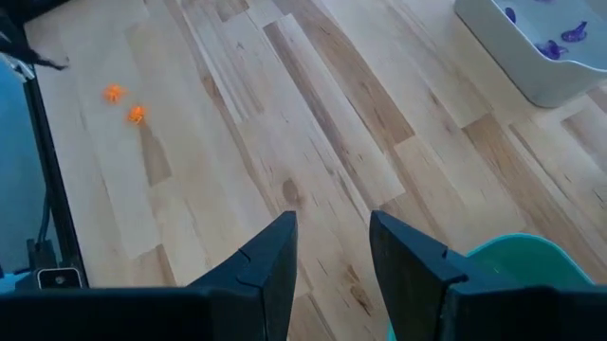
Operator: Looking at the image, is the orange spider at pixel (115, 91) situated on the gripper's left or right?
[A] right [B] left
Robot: B
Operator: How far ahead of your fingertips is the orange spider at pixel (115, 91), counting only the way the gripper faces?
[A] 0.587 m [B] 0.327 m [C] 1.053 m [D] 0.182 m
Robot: B
